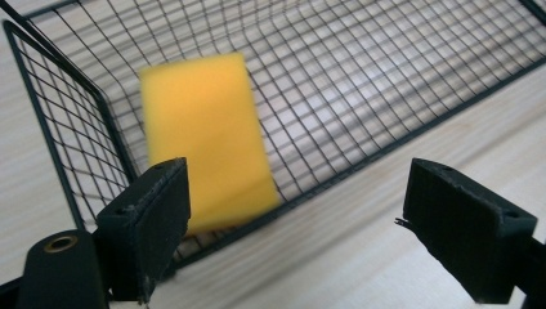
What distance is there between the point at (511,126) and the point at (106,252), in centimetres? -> Close to 27.1 cm.
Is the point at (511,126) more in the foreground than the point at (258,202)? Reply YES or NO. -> NO.
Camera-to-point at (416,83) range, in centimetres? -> The camera is 22.1 cm from the point at (416,83).
